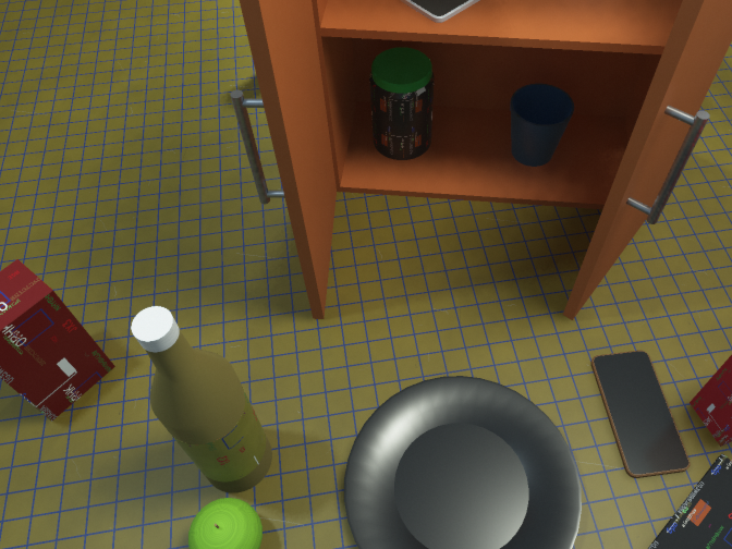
> Pixel <635, 73> or pixel <387, 516>, which one's closer? Answer in a sentence.
Checking pixel <387, 516> against pixel <635, 73>, the one with less depth is pixel <387, 516>.
> Pixel <472, 351> or pixel <228, 507>, which one's closer? Answer in a sentence.
Checking pixel <228, 507> against pixel <472, 351>, the one with less depth is pixel <228, 507>.
> The jar @ <402, 102> or pixel <20, 455>, which one's closer? Answer in a sentence.
Checking pixel <20, 455> against the jar @ <402, 102>, the one with less depth is pixel <20, 455>.
> Pixel <480, 511> or pixel <109, 318>, which one's closer? Answer in a sentence.
Checking pixel <109, 318> against pixel <480, 511>, the one with less depth is pixel <480, 511>.
> Let me check the distance from pixel <480, 511> to the jar @ <402, 102>. Answer in a sentence.
In the real scene, pixel <480, 511> and the jar @ <402, 102> are separated by 52.3 cm, point to point.
> Say how far pixel <109, 318> is from pixel <387, 516>. Answer in a sentence.
A straight line from pixel <109, 318> to pixel <387, 516> would be 43.6 cm long.
